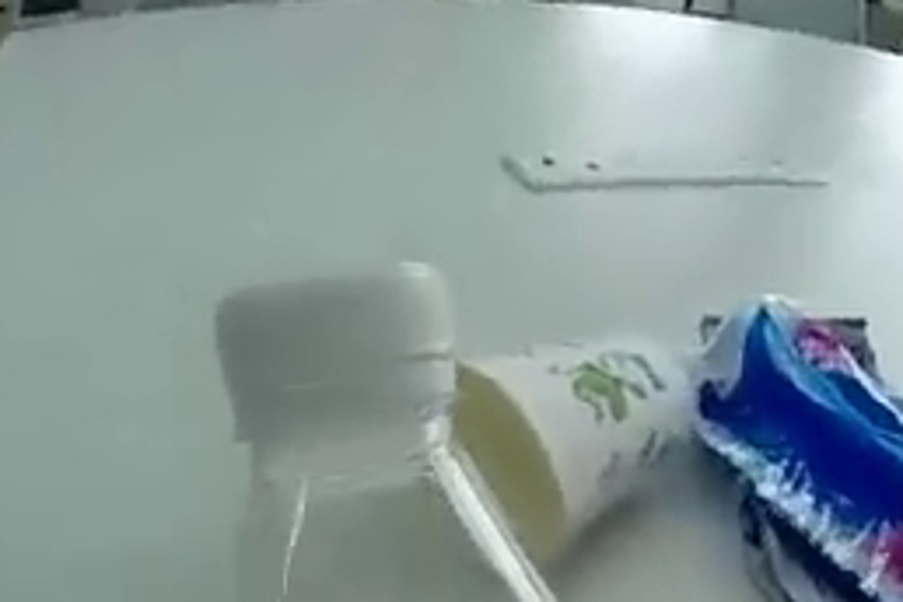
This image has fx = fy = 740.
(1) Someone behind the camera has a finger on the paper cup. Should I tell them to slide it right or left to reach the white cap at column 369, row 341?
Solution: Left.
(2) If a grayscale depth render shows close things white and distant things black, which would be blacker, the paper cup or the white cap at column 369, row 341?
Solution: The paper cup.
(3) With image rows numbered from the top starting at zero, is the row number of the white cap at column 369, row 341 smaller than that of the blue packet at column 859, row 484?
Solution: Yes.
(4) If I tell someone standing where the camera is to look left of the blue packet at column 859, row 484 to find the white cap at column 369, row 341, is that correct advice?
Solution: Yes.
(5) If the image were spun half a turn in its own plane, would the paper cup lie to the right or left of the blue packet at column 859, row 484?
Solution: Right.
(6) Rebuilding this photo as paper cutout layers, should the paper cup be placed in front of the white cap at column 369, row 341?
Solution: No.
